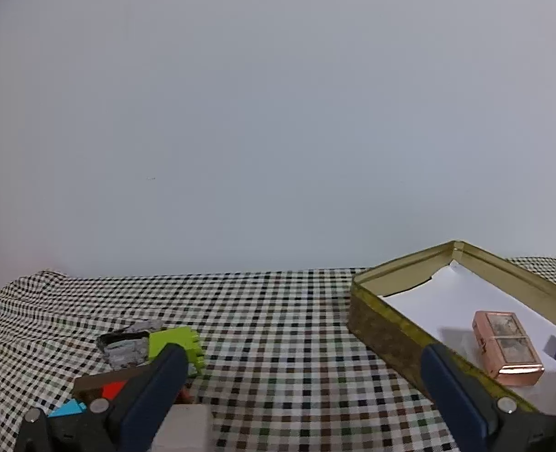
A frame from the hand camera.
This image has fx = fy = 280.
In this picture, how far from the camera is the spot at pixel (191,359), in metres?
Roughly 0.194 metres
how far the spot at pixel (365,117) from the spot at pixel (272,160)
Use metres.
Roughly 0.127 metres
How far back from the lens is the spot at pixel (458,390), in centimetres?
Roughly 6.1 centimetres
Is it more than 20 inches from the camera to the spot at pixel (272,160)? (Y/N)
N
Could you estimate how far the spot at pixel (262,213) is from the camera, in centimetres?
Roughly 36.3 centimetres
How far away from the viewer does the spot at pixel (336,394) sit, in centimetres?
Roughly 17.7 centimetres
